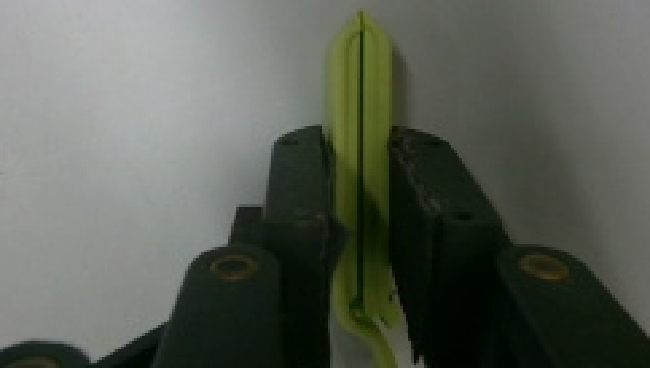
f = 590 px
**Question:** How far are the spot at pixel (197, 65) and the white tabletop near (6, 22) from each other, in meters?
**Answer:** 0.036

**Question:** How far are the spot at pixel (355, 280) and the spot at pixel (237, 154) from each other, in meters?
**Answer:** 0.035

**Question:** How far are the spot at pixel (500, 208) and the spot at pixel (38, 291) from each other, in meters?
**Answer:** 0.091

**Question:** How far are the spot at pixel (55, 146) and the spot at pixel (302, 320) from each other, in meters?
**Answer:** 0.062

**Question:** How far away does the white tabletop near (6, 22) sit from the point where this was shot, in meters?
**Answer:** 0.103

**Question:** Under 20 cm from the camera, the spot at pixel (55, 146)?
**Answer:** Yes

